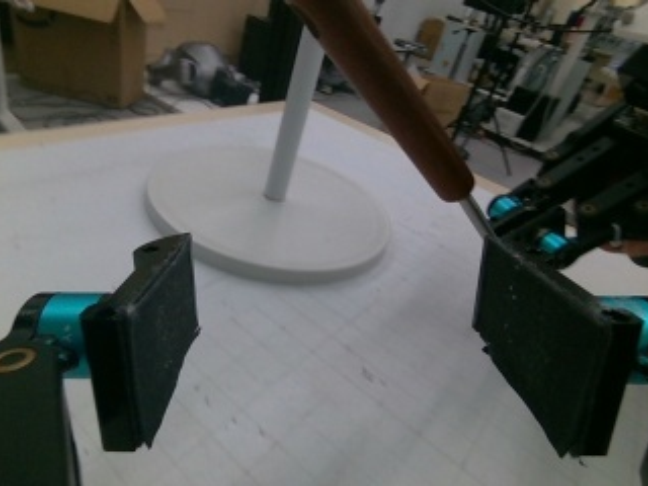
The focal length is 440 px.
The camera's distance to pixel (365, 136) comes out to 62.2 cm.
The 3D distance between pixel (628, 424) and pixel (580, 90) comes to 385.3 cm.
The distance from pixel (347, 248) to pixel (148, 146) is 23.0 cm.
Relative to the camera, pixel (148, 146) sits at a depth of 42.3 cm.
From the lens, pixel (347, 248) is about 33.9 cm away.
Going straight from pixel (365, 136) to pixel (268, 231) covers 33.9 cm.
Looking at pixel (217, 57) and pixel (268, 231), what sits nearer the lens is pixel (268, 231).
